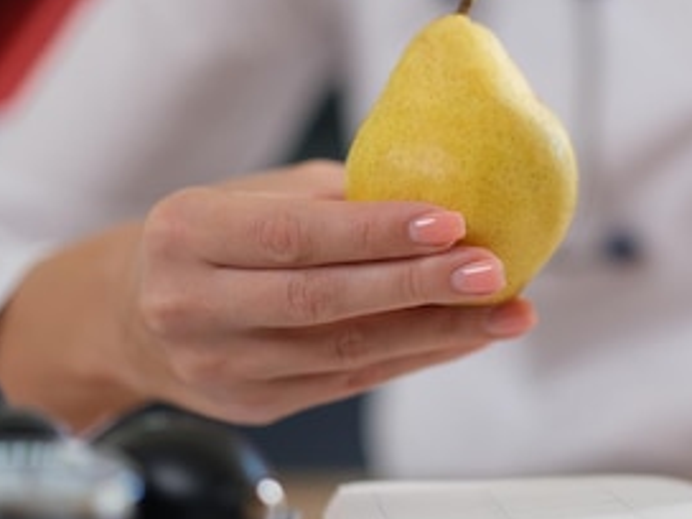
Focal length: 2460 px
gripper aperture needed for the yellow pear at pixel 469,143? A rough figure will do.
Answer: 7cm
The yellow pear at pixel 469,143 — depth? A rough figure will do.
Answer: 75cm
